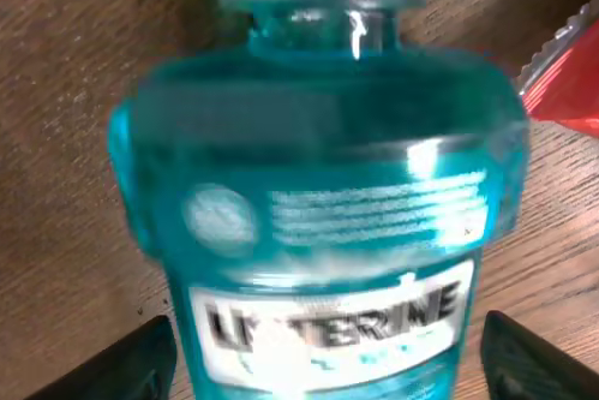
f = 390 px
jaw tip to the teal Listerine bottle distance:
55 mm.
